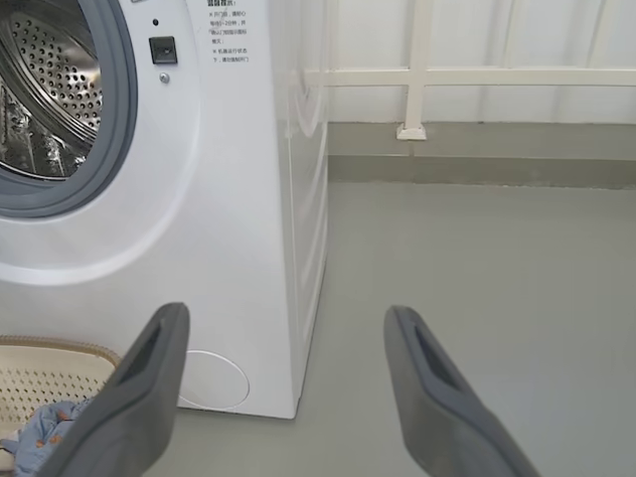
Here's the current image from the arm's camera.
<question>From where this photo was taken, how far away is the surface at (412, 27), in centimeters?</question>
<answer>112.7 cm.</answer>
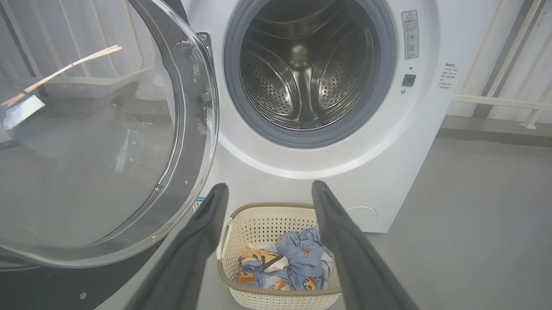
<question>From where this photo was taken, how far away is the surface at (506, 166), in centimeters?</question>
<answer>94.2 cm.</answer>
